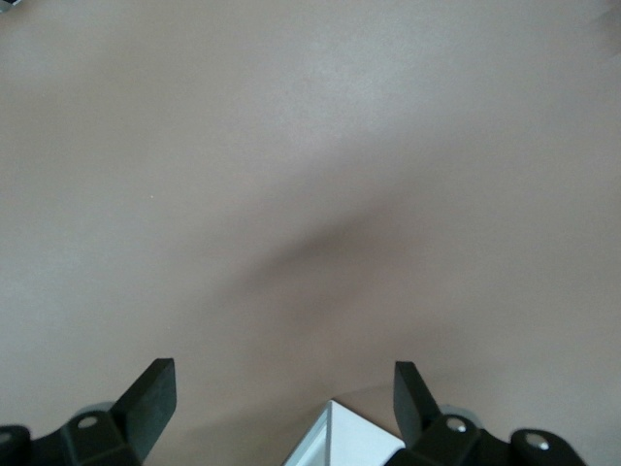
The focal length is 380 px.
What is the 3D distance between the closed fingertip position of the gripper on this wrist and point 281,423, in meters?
0.384

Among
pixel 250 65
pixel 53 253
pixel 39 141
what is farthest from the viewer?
pixel 53 253

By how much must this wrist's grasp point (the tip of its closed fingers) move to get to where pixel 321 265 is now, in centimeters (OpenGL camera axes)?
(2.1, 2.4, -27.1)

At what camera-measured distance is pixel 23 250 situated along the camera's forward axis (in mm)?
454

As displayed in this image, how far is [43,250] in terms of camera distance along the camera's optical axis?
1.485ft

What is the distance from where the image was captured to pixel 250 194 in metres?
0.418

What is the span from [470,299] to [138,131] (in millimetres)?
418

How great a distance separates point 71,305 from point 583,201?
61.0 centimetres

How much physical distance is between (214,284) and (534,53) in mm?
418

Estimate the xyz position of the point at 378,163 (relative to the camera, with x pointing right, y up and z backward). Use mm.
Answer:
(70, 76, -400)

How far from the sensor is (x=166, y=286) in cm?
45.5

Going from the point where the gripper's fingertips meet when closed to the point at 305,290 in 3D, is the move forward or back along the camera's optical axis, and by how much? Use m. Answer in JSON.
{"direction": "forward", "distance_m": 0.280}

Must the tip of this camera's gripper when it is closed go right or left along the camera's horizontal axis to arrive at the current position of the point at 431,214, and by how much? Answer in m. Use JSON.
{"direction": "right", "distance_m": 0.140}

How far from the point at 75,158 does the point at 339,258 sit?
32.0cm

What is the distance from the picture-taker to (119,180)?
424 millimetres

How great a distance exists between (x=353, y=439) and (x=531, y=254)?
0.291 meters

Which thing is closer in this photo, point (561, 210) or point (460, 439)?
point (460, 439)

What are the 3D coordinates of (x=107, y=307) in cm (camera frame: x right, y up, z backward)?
(-25.8, -9.1, -46.8)

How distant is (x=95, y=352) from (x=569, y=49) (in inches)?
25.18

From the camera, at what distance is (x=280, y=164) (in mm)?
408

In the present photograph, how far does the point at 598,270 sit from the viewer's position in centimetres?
41.3

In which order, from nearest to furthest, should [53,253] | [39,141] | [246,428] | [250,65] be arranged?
[250,65]
[39,141]
[53,253]
[246,428]

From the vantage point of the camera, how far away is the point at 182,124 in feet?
1.324

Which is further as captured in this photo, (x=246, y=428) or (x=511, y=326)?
(x=246, y=428)

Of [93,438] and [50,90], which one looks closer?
[93,438]

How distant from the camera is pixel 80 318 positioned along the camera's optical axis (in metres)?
0.474

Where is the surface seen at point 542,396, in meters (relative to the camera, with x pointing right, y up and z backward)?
(0.284, -0.200, -0.459)
